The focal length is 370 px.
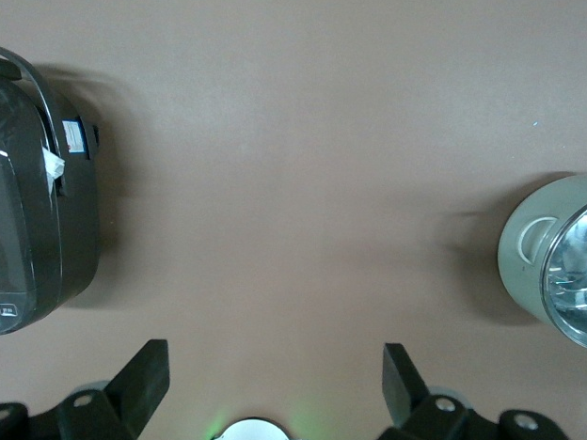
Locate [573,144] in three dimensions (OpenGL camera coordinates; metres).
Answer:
(0.454, 0.123, -0.580)

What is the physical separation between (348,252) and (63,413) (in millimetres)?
557

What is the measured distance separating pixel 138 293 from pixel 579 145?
0.792 meters

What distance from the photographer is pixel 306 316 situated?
66.1cm

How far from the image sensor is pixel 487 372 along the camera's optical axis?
66.8 centimetres

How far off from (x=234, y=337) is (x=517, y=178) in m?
0.567

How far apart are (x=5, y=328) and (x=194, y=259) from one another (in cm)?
27.3

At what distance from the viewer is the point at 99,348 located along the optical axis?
691 millimetres

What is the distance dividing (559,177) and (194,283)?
648 millimetres

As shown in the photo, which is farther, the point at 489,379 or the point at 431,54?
the point at 489,379

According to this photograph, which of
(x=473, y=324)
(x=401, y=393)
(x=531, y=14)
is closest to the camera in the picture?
(x=401, y=393)

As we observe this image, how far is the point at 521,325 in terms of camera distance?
2.123ft

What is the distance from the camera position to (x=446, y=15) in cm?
55.2

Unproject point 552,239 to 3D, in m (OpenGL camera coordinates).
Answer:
(0.346, -0.026, -0.477)

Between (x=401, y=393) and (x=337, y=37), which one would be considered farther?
(x=337, y=37)

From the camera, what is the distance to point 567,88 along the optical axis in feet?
1.852

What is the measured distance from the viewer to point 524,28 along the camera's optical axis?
0.551 meters

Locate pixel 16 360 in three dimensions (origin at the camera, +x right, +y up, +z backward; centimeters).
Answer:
(-53.5, -27.2, -70.3)

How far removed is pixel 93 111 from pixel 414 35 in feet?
1.730

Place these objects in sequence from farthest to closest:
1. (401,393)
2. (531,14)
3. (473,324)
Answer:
(473,324) → (531,14) → (401,393)

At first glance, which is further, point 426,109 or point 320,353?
point 320,353

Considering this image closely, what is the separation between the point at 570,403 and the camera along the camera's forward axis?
673 millimetres

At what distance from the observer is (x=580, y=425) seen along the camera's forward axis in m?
0.681
